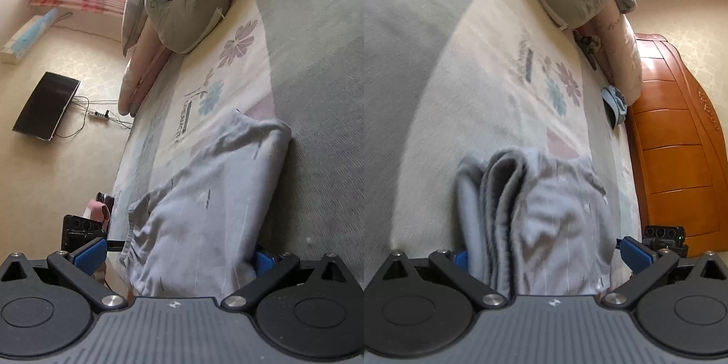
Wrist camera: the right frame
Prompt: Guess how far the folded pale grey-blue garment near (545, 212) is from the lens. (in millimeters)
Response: It's about 183 millimeters away.

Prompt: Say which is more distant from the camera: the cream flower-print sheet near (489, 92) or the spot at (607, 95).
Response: The spot at (607, 95).

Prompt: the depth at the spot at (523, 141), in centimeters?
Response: Around 21.1 centimeters.

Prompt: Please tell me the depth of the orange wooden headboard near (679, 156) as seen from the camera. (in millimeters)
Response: About 1010 millimeters.

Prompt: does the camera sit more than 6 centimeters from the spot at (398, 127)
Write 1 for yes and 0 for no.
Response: 1

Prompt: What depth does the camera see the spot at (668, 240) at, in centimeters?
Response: Around 37.1 centimeters.

